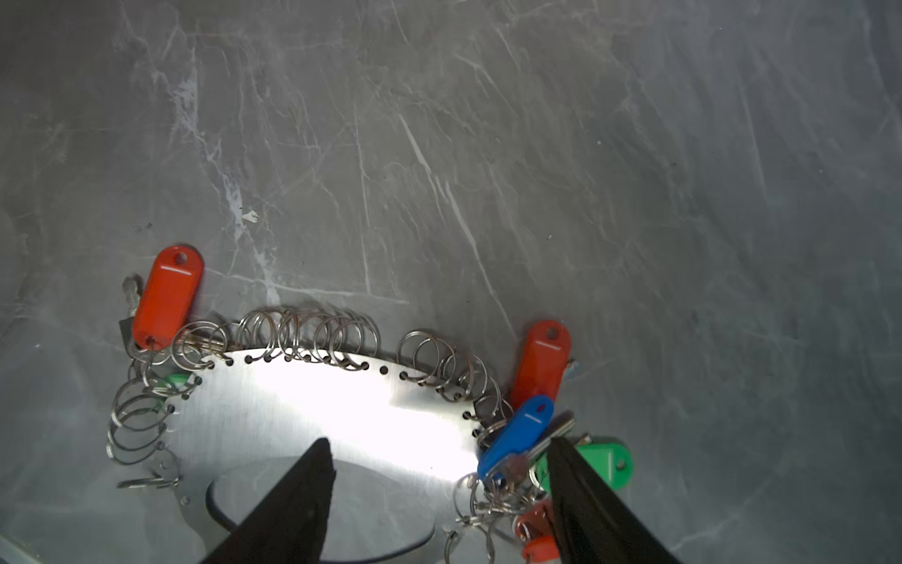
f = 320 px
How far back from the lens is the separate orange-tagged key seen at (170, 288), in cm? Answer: 16 centimeters
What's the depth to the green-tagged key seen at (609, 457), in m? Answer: 0.16 meters
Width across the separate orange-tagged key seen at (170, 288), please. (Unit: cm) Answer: 2 centimeters
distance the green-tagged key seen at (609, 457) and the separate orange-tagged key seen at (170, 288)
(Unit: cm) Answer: 23 centimeters
